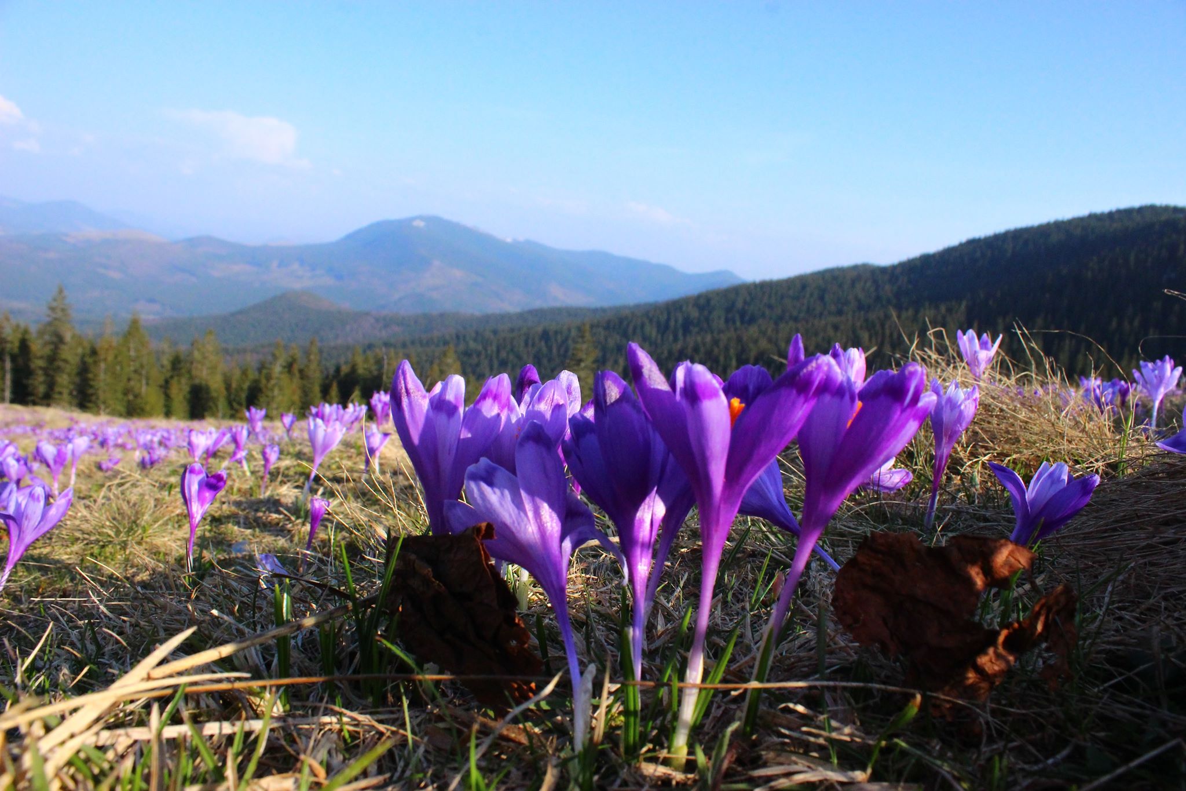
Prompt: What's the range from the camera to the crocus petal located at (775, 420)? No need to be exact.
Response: 22 centimetres

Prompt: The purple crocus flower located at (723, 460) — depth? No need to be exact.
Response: 22 centimetres

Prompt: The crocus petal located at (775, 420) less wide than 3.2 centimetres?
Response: yes

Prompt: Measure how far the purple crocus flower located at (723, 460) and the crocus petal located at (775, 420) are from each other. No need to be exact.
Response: 2 centimetres

